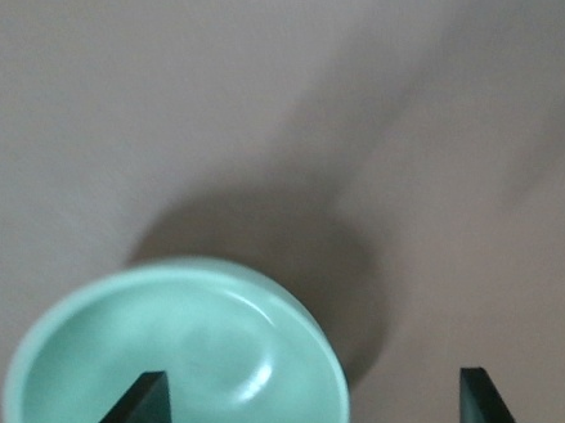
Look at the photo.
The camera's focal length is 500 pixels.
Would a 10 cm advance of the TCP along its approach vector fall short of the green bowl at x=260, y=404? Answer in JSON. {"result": false}
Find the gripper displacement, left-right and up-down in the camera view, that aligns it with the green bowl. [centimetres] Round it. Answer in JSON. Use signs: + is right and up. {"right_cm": -3, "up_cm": -5}
